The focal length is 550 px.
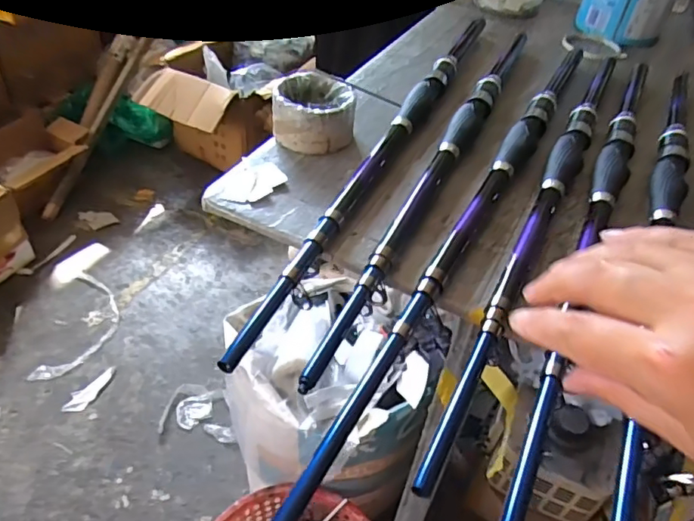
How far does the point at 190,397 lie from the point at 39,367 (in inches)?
14.19

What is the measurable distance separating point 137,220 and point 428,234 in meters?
1.405

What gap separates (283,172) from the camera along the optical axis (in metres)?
0.521

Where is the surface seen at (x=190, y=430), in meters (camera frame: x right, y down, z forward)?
(-0.337, 0.367, 1.184)

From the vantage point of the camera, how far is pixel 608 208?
19.31 inches

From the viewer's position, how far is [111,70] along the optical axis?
189.3cm

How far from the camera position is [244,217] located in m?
0.476

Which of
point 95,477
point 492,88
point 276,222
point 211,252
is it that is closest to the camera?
point 276,222

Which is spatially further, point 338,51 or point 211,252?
point 211,252

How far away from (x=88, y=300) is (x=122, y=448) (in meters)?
0.439

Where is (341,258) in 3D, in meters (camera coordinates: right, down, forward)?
(-0.005, -0.001, 0.446)

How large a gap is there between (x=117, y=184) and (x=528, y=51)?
1.384 meters

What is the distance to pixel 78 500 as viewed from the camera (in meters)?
1.054

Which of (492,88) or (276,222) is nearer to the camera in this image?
(276,222)

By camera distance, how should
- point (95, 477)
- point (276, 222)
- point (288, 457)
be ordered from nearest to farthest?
point (276, 222) < point (288, 457) < point (95, 477)

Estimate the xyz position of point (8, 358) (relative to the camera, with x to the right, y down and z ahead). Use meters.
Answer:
(-0.786, 0.227, 1.276)

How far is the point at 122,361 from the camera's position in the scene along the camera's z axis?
1.290 meters

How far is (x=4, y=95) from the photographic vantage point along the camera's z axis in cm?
167.8

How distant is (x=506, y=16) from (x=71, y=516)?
3.848ft

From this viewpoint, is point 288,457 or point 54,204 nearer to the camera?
point 288,457

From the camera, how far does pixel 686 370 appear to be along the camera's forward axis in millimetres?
167

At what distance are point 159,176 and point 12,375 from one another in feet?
2.618

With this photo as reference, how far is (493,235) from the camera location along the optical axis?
475mm
